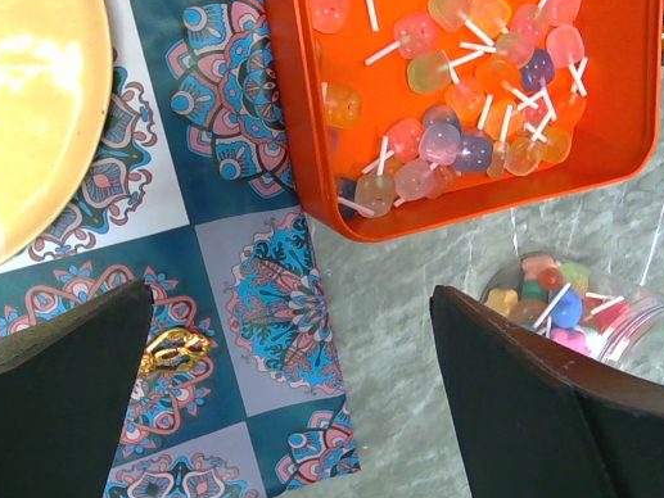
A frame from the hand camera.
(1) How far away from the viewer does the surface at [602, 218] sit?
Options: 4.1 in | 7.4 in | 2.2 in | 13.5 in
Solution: 13.5 in
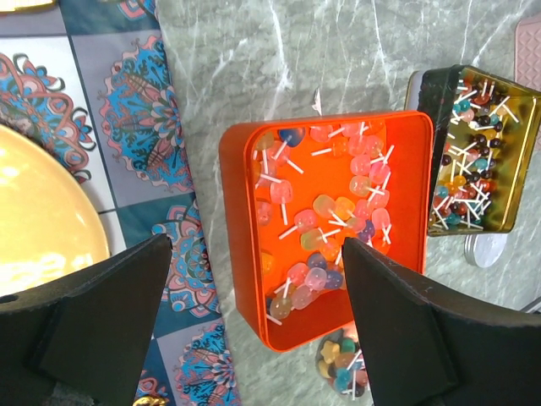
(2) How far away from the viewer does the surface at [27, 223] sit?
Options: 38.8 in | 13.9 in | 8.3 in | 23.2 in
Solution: 8.3 in
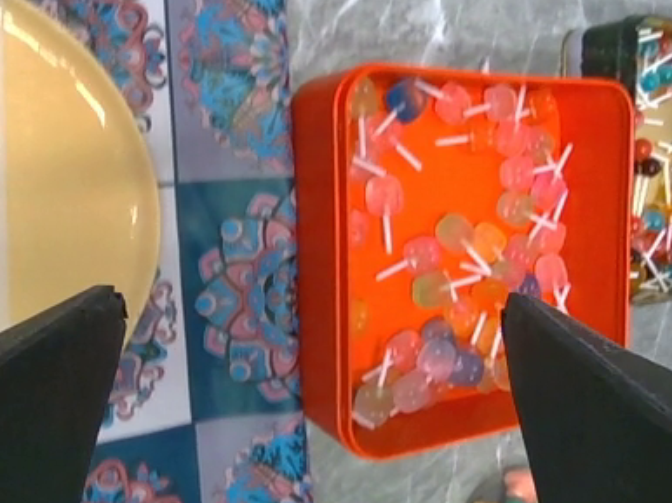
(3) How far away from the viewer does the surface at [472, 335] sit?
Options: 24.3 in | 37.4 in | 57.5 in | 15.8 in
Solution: 15.8 in
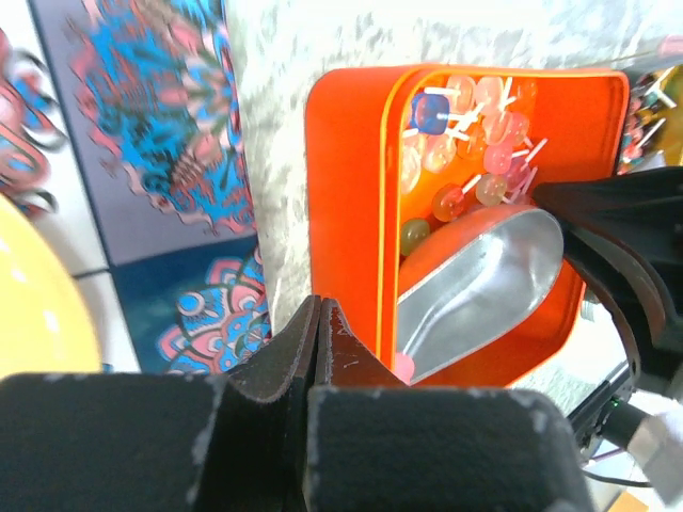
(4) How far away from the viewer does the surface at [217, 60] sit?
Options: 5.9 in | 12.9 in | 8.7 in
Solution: 5.9 in
